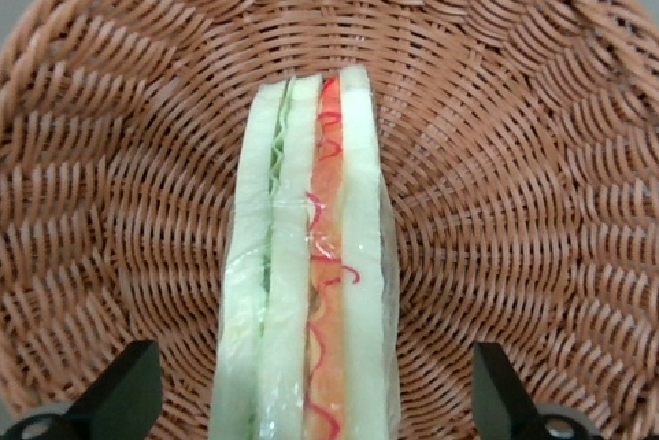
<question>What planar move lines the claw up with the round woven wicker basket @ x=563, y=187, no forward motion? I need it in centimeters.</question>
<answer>10.2 right, then 3.7 up</answer>
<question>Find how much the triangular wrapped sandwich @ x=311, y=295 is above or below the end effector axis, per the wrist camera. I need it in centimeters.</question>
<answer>1.8 up</answer>
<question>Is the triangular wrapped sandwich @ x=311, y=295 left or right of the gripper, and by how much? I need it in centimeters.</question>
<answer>0.2 left</answer>
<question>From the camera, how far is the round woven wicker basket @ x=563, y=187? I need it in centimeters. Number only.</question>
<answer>23.2</answer>
